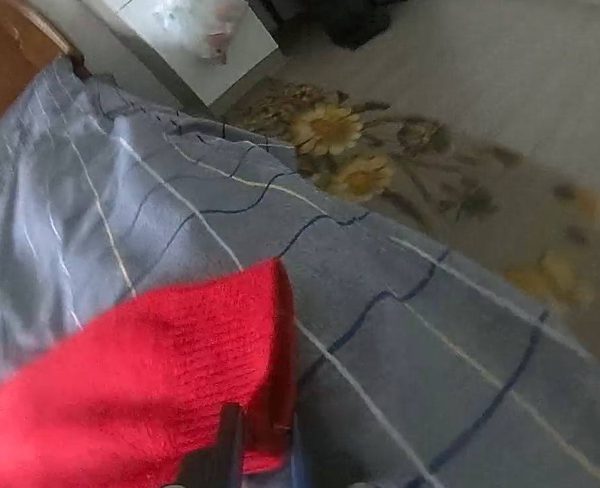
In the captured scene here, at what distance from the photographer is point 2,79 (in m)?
1.199

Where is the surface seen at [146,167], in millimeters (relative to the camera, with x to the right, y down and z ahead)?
(-102, -54, 259)

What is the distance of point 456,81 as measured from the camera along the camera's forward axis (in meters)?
1.005

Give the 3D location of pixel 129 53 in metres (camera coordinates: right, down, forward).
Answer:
(-0.716, -0.869, 1.547)

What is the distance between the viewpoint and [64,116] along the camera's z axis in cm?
83.7

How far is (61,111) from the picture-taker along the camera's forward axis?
0.982 m

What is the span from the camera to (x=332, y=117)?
1180mm

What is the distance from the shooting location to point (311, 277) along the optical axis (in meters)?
0.146

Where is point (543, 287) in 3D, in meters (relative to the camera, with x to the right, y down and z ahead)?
(0.411, 0.056, 0.599)

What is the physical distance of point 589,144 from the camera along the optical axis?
694 mm

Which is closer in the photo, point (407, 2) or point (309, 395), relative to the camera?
point (309, 395)

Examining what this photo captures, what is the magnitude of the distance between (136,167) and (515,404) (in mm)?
263

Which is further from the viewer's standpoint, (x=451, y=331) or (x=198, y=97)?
(x=198, y=97)

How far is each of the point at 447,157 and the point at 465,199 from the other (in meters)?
0.138

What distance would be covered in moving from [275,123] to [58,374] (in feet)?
4.043

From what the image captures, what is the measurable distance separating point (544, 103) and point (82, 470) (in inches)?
41.74

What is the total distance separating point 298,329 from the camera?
13.1 cm

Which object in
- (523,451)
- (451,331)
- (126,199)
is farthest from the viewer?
(126,199)

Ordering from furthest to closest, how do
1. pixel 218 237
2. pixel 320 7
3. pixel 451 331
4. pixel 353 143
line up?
pixel 320 7, pixel 353 143, pixel 218 237, pixel 451 331

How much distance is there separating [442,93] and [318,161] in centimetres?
39.0

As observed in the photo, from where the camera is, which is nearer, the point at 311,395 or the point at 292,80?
the point at 311,395

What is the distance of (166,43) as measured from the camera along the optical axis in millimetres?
1250

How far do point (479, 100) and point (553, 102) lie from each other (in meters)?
0.194
